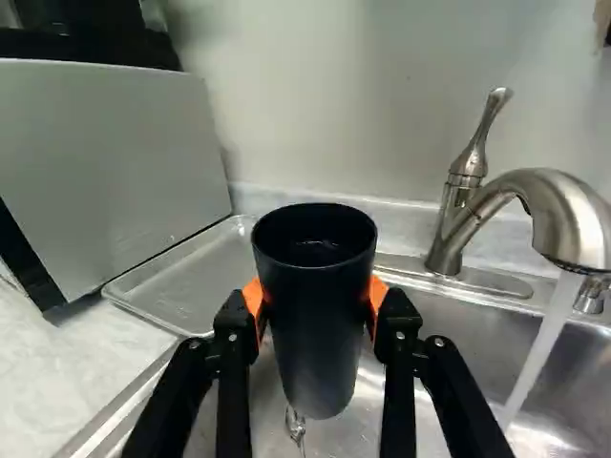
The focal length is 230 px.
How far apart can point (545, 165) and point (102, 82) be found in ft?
2.205

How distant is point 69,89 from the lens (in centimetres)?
27.1

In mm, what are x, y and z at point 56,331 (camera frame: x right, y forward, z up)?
(-354, 301, -130)

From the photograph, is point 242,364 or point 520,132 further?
point 520,132

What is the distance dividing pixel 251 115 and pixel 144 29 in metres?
0.217

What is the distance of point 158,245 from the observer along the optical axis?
414 mm

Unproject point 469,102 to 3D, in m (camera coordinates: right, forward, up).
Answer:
(0.249, 0.365, 0.217)

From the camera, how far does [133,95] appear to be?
1.107 ft

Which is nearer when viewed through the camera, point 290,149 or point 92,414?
point 92,414

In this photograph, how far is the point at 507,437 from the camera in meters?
0.346

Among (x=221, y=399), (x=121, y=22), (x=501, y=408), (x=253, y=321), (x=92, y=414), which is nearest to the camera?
(x=221, y=399)

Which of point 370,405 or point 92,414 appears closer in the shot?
point 92,414

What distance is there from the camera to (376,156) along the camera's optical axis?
45.4cm

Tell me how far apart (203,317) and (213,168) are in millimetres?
324

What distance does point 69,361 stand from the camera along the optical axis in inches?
10.36

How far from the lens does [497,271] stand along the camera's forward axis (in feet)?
1.324

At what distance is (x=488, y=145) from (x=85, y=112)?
0.598 m

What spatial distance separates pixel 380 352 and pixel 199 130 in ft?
1.641

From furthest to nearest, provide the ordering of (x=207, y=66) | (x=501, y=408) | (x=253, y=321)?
(x=207, y=66), (x=501, y=408), (x=253, y=321)

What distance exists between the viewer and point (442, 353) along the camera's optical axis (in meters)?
0.113

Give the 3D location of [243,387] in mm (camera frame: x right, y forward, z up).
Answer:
(-31, 99, -66)

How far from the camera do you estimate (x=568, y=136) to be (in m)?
0.336

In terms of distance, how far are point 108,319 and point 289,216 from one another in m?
0.353
